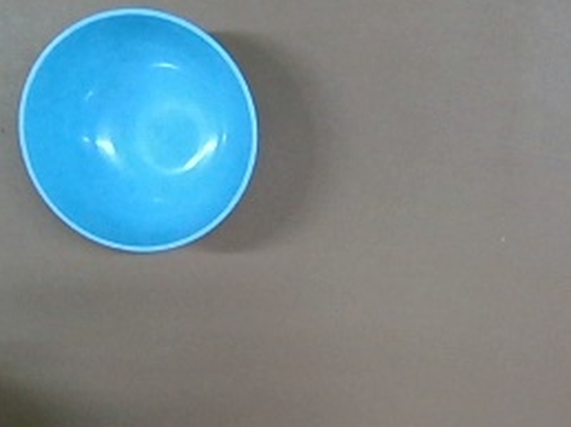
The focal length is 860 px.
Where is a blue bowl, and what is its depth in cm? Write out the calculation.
Position in the image: (138, 129)
Edges: (139, 9), (139, 251)
Apparent span = 251 - 9 = 242 px
True span ≈ 13.7 cm
Depth = focal length × true span / apparent span = 860 × 13.7 / 242 = 48.7 cm
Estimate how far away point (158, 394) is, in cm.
56.5
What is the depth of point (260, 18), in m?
0.523
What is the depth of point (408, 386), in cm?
56.0
